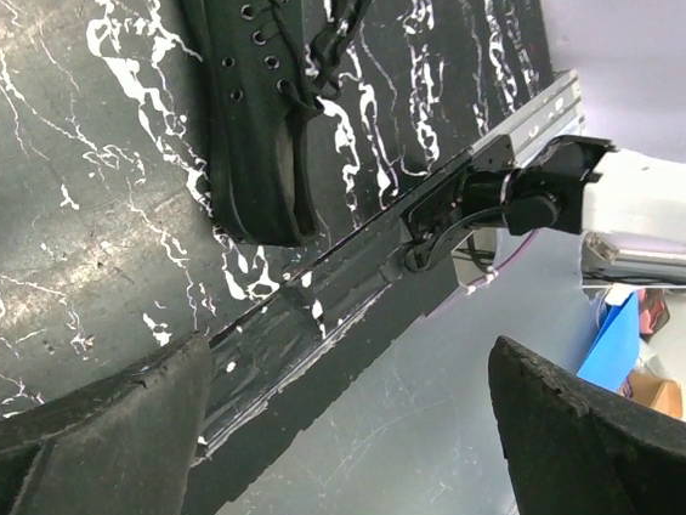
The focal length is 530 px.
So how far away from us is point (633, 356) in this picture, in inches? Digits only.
36.5

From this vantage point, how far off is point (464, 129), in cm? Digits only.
56.9

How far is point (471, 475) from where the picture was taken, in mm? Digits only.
645

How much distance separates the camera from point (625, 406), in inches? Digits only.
3.5

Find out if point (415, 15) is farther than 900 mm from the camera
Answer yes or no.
No

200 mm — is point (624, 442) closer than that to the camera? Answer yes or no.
Yes

